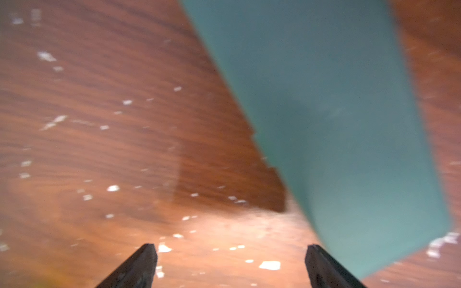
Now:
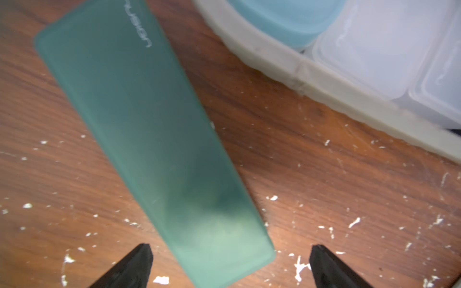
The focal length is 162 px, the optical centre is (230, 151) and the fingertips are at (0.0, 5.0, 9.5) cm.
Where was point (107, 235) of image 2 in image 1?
[208, 218]
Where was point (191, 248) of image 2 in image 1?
[337, 215]
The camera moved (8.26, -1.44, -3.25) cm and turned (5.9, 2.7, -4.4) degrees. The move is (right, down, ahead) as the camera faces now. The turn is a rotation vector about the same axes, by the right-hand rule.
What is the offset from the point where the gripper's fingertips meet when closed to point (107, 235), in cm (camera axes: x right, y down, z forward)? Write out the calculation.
Match in image 1: (208, 218)
Lens distortion: small
Without the rotation = (208, 218) rotated by (-5.9, -2.7, 4.4) degrees = (193, 237)
Disparity in x = 193 - 107 = 86 px
Pixels from centre = 193 - 230 = -37 px
Depth = (focal length * move right - pixels from centre * move ahead) / disparity = (162 * 8.26 - (-37) * (-3.25)) / 86 = (1338.12 - 120.25) / 86 = 1217.87 / 86 = 14.2 cm
Right of the camera ≈ -10.8 cm
Down from the camera ≈ 6.9 cm
From the fingertips = (right, down, depth) - fingertips = (-10.8, 6.9, 14.2) - (0.0, 5.0, 9.5) = (-10.8, 1.9, 4.7) cm
If I closed now, would that point be between the fingertips? no
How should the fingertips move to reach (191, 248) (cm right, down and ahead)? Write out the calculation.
Match in image 1: (337, 215)
Lens distortion: small
Without the rotation = (337, 215) rotated by (-5.9, -2.7, 4.4) degrees = (325, 241)
Disparity in x = 325 - 191 = 134 px
Pixels from centre = 325 - 230 = 95 px
Depth = (focal length * move right - pixels from centre * move ahead) / disparity = (162 * 8.26 - 95 * (-3.25)) / 134 = (1338.12 - (-308.75)) / 134 = 1646.87 / 134 = 12.3 cm
Right of the camera ≈ -3.0 cm
Down from the camera ≈ 6.8 cm
From the fingertips = (right, down, depth) - fingertips = (-3.0, 6.8, 12.3) - (0.0, 5.0, 9.5) = (-3.0, 1.8, 2.8) cm
If I closed now, would that point be between the fingertips? no
